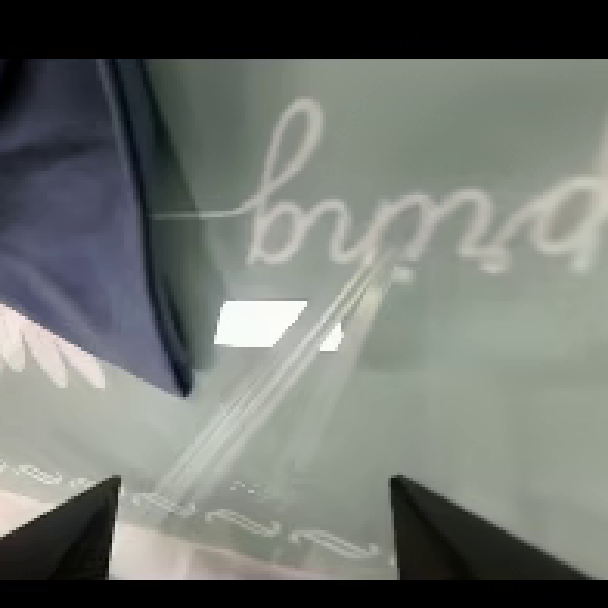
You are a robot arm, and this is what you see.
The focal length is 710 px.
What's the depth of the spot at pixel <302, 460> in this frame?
Approx. 23.3 cm.
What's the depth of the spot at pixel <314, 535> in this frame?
Approx. 25.5 cm.
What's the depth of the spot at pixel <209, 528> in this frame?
Approx. 28.8 cm.
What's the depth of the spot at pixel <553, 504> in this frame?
Approx. 19.5 cm.
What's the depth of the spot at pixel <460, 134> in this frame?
Approx. 15.0 cm.
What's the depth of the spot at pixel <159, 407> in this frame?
Approx. 25.3 cm.
